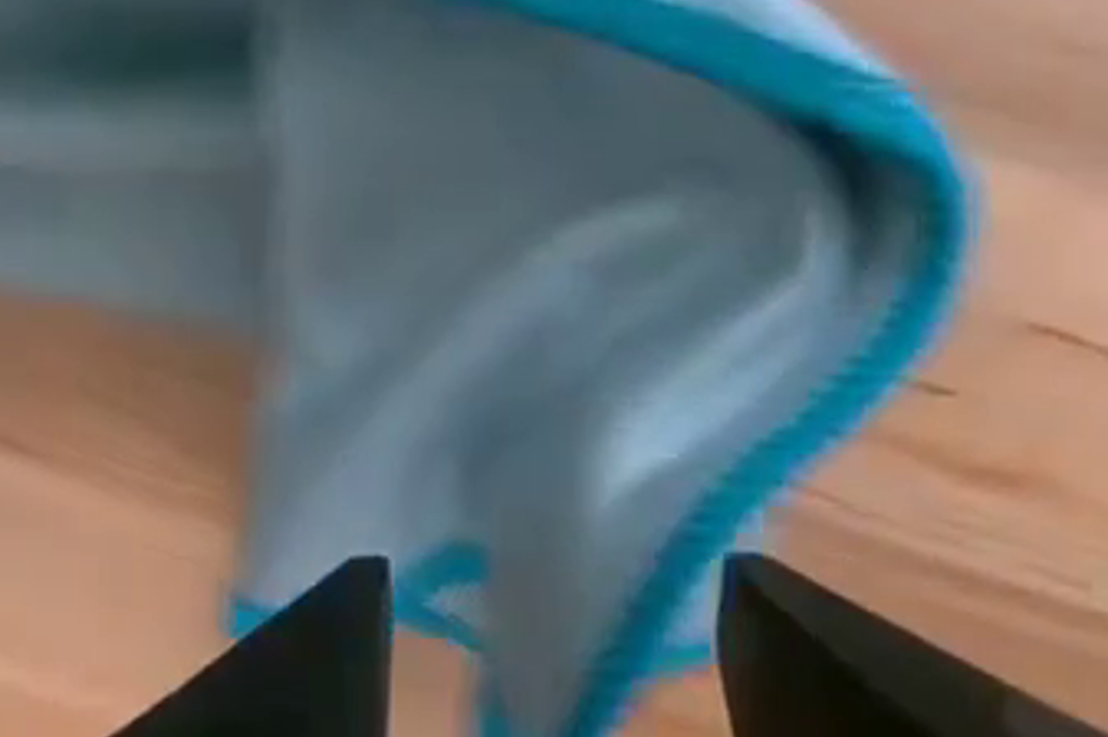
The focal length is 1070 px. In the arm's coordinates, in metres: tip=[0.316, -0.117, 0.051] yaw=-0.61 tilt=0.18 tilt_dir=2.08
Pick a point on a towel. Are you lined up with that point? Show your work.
Towel: at (386, 97)
Where the gripper would land: (589, 443)
Offset right in the image ~ -0.031 m
Offset up in the image ~ 0.049 m
Image right, in the arm's axes = (cos(yaw), sin(yaw)) = (cos(-0.61), sin(-0.61)) = (0.820, -0.573)
Image up, in the arm's axes = (-sin(yaw), cos(yaw)) = (0.573, 0.820)
Move = offset right * image right + offset up * image up = -0.031 * (0.820, -0.573) + 0.049 * (0.573, 0.820) = (0.003, 0.058) m
New position = tip + move = (0.316, -0.117) + (0.003, 0.058) = (0.319, -0.059) m
Distance to move = sqrt(0.003**2 + 0.058**2) = 0.058 m
Lined up (within 0.02 m)? 0.058 >= 0.02, so no
